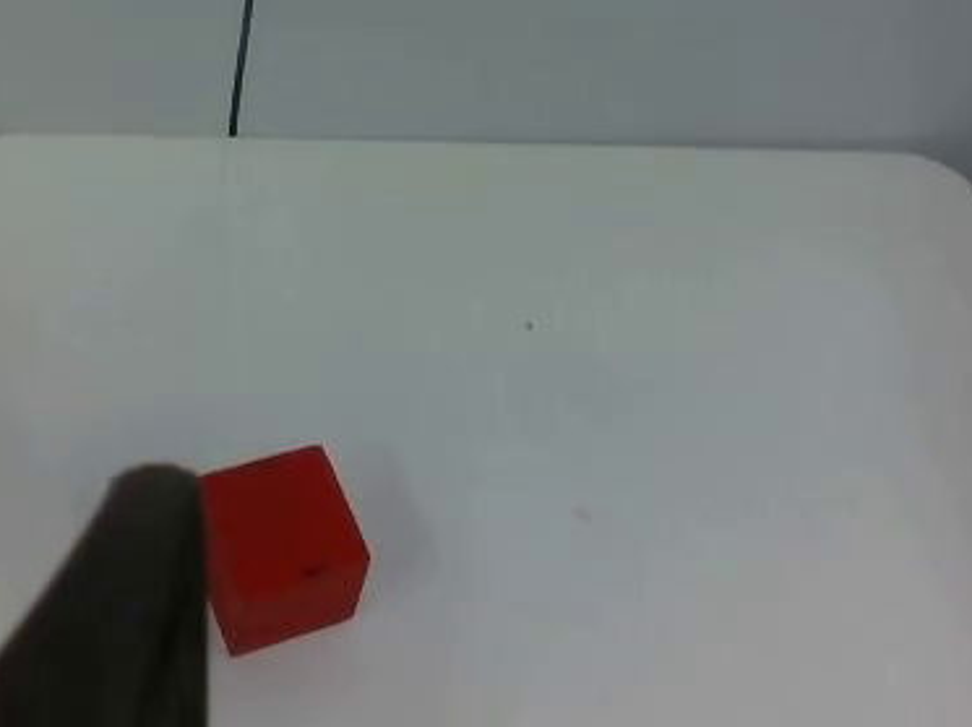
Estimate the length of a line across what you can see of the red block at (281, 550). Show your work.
Real size ≈ 6.5 cm
Opposite edges: (254, 462), (307, 631)
Size in the image = √((307 - 254)² + (631 - 462)²) = 177 px
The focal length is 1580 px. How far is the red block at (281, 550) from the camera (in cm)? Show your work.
Distance = focal length × real size / size in the image = 1580 × 6.5 / 177 = 58.0 cm
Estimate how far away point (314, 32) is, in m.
0.717
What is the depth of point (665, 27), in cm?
73.4
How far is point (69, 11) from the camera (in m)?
0.695
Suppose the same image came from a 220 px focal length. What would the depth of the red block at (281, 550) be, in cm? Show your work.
Distance = focal length × real size / size in the image = 220 × 6.5 / 177 = 8.1 cm
